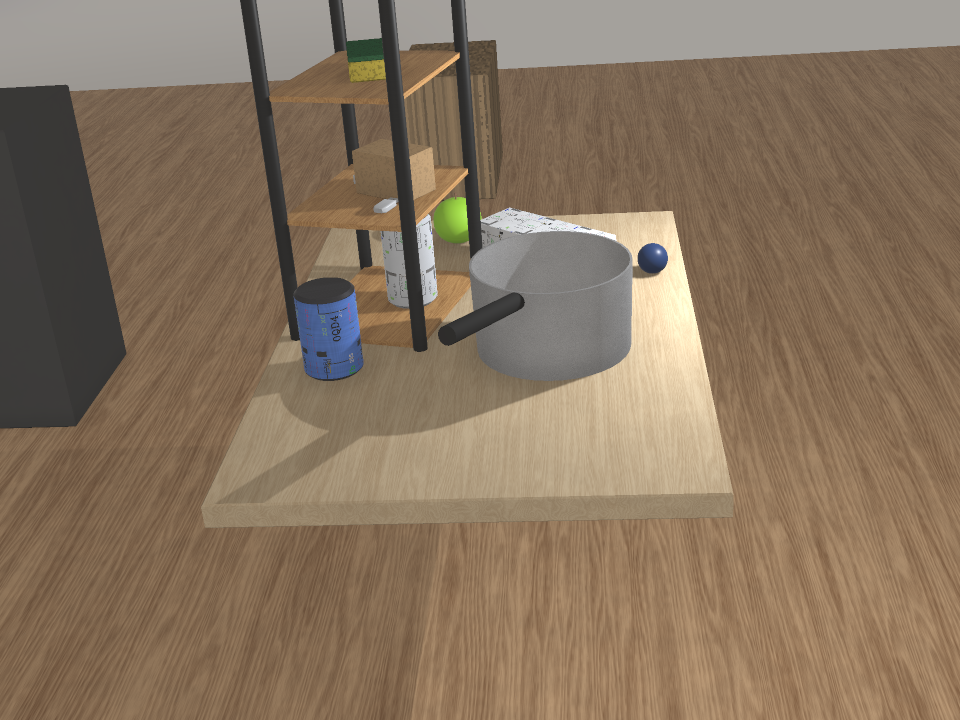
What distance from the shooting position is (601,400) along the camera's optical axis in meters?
1.442

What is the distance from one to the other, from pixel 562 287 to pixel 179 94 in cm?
488.8

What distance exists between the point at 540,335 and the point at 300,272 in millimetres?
2583

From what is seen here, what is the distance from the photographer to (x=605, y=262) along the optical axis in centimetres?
159.6

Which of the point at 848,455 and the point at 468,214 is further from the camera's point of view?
the point at 848,455

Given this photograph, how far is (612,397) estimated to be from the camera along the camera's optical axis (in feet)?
4.745

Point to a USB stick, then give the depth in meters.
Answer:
[385, 205], 1.571 meters

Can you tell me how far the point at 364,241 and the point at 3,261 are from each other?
4.848 ft

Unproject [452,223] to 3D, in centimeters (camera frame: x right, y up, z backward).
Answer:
(-4.1, 20.5, -187.2)

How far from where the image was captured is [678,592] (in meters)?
2.388

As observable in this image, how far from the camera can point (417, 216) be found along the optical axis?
5.093 ft

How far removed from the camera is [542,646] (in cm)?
227.4

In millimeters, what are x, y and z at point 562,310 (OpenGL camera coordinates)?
(96, 57, -1449)

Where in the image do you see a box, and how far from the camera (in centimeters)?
[381, 169], 160.1 centimeters

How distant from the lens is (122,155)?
524.4 cm

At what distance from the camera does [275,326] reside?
3.602m

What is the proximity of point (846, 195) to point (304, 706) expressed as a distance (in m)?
2.837

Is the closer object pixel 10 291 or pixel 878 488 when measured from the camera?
pixel 878 488

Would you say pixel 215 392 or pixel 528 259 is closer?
pixel 528 259
